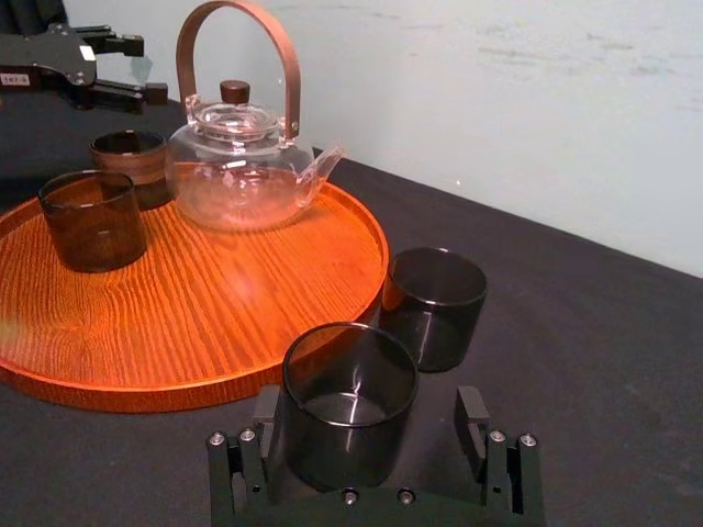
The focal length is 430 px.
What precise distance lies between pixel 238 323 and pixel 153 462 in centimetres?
10.6

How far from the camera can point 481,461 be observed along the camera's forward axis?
149 millimetres

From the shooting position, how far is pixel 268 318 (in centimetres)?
31.0

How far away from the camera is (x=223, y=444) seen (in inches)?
5.86

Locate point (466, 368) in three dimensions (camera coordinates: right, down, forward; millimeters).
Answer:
(75, 66, 291)

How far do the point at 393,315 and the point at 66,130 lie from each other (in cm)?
58.0

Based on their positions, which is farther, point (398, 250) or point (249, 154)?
point (398, 250)

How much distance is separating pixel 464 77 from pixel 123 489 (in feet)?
1.562

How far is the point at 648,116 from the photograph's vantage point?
394 mm

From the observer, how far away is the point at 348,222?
1.436ft

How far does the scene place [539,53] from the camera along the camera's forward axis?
16.65 inches

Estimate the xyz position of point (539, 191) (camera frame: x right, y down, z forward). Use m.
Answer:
(0.206, -0.087, 0.478)

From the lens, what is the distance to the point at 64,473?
211mm

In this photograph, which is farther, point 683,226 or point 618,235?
point 618,235

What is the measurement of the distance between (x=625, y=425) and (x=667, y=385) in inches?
2.27

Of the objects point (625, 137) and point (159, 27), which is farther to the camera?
point (159, 27)

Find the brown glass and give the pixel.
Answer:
(133, 165)

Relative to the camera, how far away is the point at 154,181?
1.353ft

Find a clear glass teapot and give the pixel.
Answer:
(236, 165)
